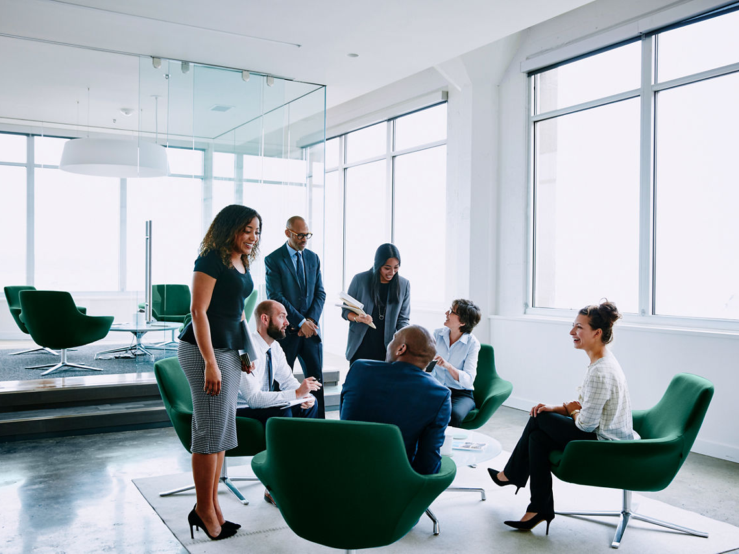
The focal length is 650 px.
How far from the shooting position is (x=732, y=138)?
4.79 meters

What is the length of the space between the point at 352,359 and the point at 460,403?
998mm

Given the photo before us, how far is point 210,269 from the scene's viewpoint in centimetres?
293

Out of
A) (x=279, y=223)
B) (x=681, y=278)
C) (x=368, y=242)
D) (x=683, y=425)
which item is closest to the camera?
(x=683, y=425)

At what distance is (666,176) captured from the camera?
5.25 meters

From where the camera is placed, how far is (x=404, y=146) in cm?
828

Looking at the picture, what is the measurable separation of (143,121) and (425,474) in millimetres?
5471

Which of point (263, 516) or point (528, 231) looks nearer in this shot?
point (263, 516)

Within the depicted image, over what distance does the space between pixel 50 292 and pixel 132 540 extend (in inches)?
157

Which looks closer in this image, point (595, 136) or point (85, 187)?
point (595, 136)

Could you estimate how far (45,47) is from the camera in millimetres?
6023

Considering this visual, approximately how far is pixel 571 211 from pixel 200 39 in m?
3.64

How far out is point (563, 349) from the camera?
584 centimetres

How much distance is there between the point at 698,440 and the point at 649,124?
2506 mm

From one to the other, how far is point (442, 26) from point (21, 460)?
173 inches

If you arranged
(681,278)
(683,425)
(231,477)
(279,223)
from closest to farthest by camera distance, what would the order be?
1. (683,425)
2. (231,477)
3. (681,278)
4. (279,223)

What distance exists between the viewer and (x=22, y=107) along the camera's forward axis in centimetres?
884

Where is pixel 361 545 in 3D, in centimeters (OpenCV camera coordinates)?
(-3, 91, 220)

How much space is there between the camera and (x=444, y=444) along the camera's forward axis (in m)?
3.14

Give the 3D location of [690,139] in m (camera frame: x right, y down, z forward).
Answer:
(2.49, -1.07, 5.06)

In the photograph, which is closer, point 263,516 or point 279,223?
point 263,516

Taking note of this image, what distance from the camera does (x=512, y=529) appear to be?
3.31 m

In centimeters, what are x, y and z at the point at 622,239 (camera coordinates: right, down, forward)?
(219, -33, 563)
